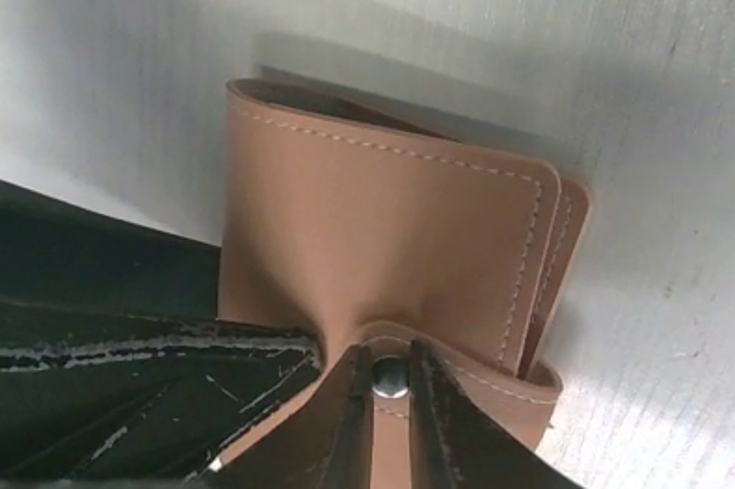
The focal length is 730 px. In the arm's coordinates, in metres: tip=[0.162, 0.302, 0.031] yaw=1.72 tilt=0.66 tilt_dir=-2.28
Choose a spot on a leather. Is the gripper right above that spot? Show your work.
Leather: pixel (384, 235)
Where the gripper would land: (390, 359)
Gap right in the picture ≈ -0.003 m
Gap up in the picture ≈ 0.025 m
Picture right, in the arm's axes = (cos(yaw), sin(yaw)) = (cos(1.72), sin(1.72)) = (-0.149, 0.989)
Picture up, in the arm's axes = (-sin(yaw), cos(yaw)) = (-0.989, -0.149)
Move = gap right × picture right + gap up × picture up = -0.003 × (-0.149, 0.989) + 0.025 × (-0.989, -0.149) = (-0.024, -0.007) m
New position = tip + move = (0.162, 0.302) + (-0.024, -0.007) = (0.138, 0.295) m
Distance to move = √((-0.024)² + (-0.007)²) = 0.025 m
Lined up (within 0.02 m)? 0.025 ≥ 0.02, so no
